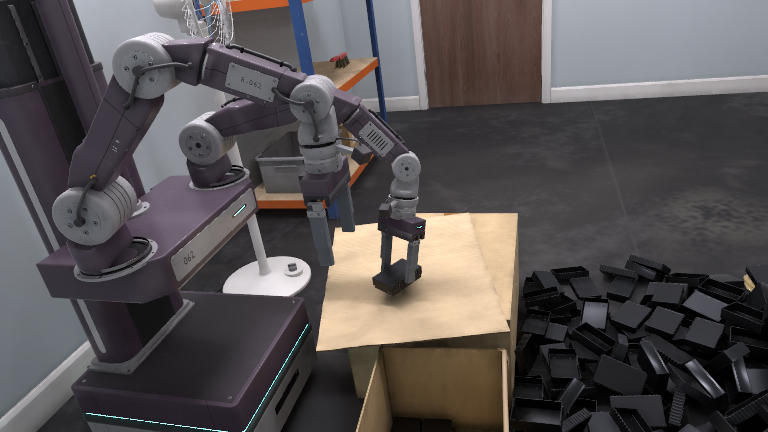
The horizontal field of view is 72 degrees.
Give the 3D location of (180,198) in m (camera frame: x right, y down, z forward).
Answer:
(-0.468, -0.040, 1.221)

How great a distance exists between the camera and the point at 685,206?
2102 mm

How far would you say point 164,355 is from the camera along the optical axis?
50.10 inches

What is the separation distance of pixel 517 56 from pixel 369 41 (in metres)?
1.023

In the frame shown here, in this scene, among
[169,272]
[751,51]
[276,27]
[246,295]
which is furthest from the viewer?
[751,51]

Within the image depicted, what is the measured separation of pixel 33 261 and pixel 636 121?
2976 millimetres

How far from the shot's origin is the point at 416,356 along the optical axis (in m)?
1.192

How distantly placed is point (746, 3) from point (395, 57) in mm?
2131

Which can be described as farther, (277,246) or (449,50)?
(449,50)

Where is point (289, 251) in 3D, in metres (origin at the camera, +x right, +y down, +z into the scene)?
(-0.387, 0.145, 2.172)

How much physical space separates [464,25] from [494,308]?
276.7cm

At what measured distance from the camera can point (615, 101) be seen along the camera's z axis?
345.2 centimetres

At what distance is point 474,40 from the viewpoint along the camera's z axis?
3.555m

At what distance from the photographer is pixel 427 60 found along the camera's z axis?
369.2cm

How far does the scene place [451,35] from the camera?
11.735ft

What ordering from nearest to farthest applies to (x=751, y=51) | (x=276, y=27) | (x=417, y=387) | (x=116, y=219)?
1. (x=116, y=219)
2. (x=417, y=387)
3. (x=276, y=27)
4. (x=751, y=51)

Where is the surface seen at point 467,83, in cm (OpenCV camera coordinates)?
(58.1, -92.3, 369.6)

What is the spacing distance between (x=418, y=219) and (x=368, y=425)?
0.454 metres

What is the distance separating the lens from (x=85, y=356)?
159.1cm

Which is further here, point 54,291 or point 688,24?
point 688,24

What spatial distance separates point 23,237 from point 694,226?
2.175 metres

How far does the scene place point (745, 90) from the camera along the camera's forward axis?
327.8 cm

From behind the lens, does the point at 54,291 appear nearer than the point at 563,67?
Yes
